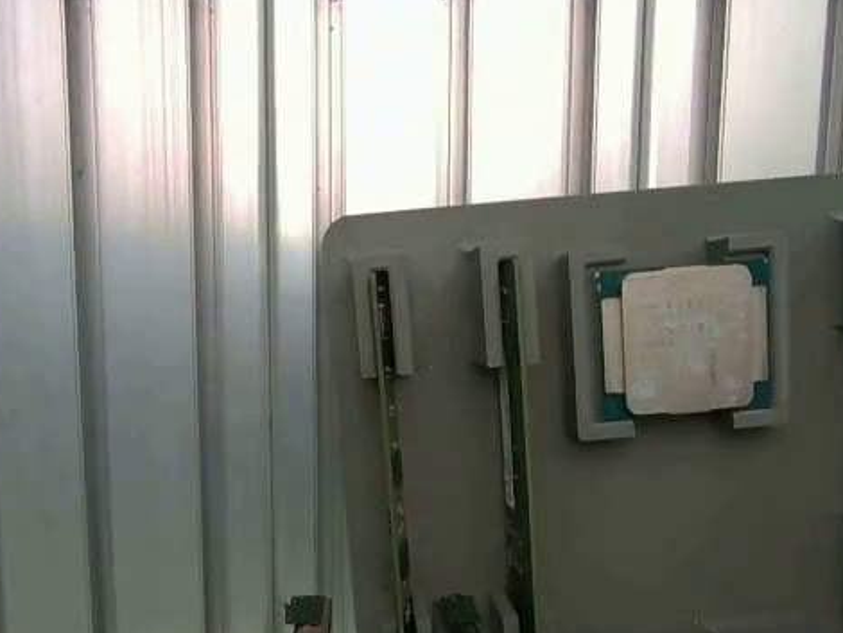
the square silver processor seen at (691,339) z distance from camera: 21 cm
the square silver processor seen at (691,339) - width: 4 cm
